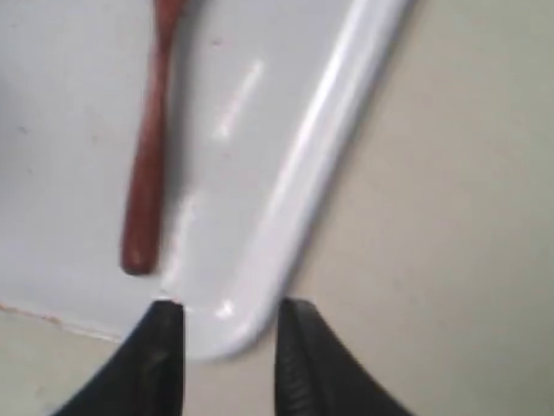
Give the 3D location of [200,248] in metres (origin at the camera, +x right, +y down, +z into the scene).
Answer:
(-0.032, 0.017, 0.251)

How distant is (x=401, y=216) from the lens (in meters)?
0.265

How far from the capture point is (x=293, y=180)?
0.818 ft

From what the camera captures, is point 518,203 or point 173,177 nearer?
point 173,177

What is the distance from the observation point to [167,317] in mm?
106

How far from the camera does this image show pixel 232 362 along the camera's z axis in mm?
268

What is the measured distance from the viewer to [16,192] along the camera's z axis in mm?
233

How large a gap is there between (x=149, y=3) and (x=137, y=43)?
1.6 cm

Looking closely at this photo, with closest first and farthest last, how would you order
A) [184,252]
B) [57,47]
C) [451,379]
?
[57,47] → [184,252] → [451,379]

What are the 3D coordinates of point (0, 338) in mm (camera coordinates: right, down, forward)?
(-115, 55, 247)

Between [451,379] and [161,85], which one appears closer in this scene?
[161,85]

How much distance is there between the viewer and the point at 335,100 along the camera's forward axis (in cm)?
24.3

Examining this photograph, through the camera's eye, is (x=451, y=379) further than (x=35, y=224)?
Yes

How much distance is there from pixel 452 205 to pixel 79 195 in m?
0.159

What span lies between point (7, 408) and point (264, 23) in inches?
7.64

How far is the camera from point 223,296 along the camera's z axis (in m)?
0.257

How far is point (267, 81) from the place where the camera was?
0.238 meters

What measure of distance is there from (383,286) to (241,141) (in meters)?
0.093

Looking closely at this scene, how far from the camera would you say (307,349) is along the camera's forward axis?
10.3cm

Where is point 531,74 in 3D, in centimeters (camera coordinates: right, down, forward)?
(10.7, -5.6, 25.9)

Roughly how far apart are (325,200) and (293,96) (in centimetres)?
4.7

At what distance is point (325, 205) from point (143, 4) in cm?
11.0

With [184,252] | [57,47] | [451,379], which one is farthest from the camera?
[451,379]
